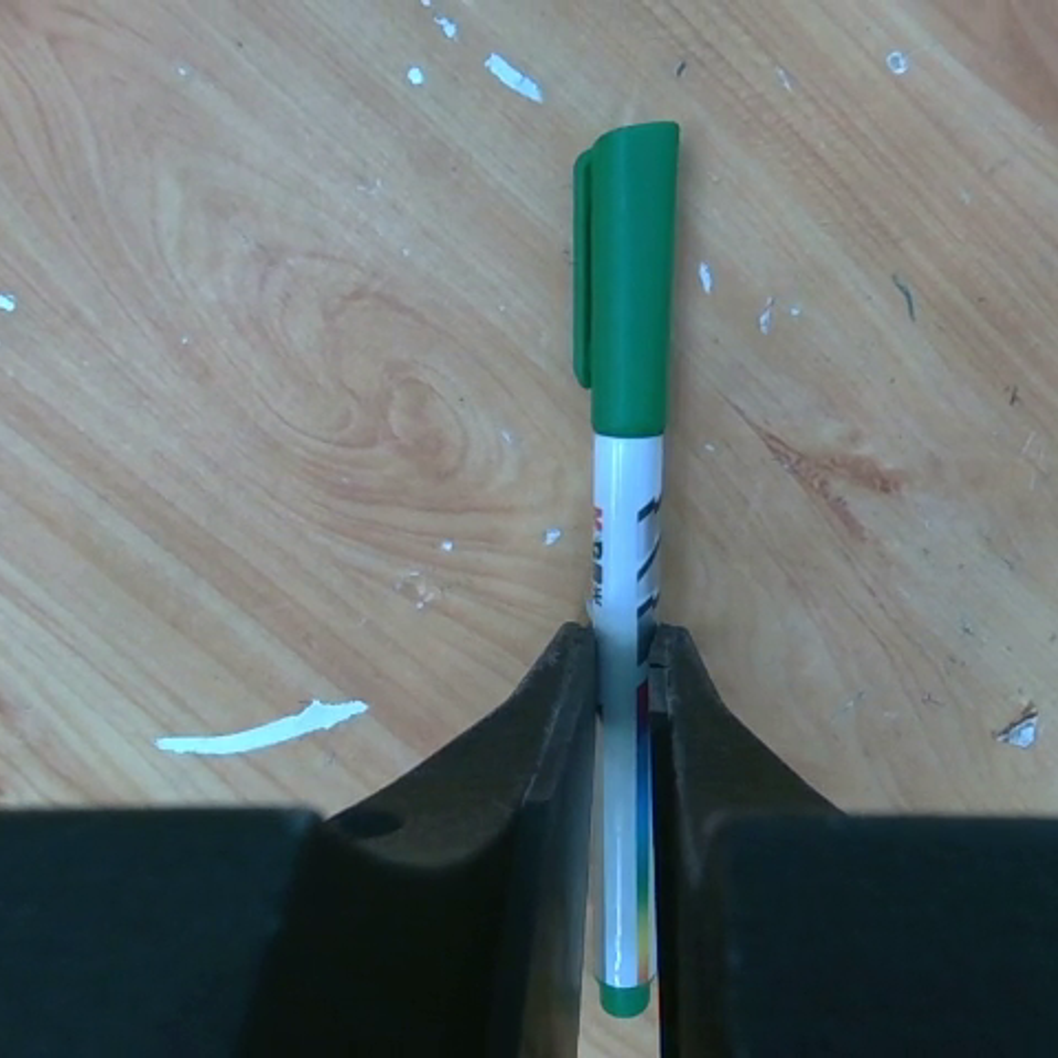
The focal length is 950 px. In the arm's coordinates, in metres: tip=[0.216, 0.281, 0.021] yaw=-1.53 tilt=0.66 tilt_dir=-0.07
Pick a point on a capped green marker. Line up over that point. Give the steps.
Capped green marker: pixel (629, 331)
Going straight down, the gripper lands at: (627, 640)
Error right in the image: about 0.000 m
Error up in the image: about 0.048 m
Image right, in the arm's axes = (cos(yaw), sin(yaw)) = (cos(-1.53), sin(-1.53)) = (0.041, -0.999)
Image up, in the arm's axes = (-sin(yaw), cos(yaw)) = (0.999, 0.041)
Move = error right * image right + error up * image up = 0.000 * (0.041, -0.999) + 0.048 * (0.999, 0.041) = (0.048, 0.002) m
Goal = tip + move = (0.216, 0.281) + (0.048, 0.002) = (0.264, 0.283) m
Distance to move = sqrt(0.048^2 + 0.002^2) = 0.048 m
Lined up already (within 0.02 m)? 0.048 >= 0.02, so no
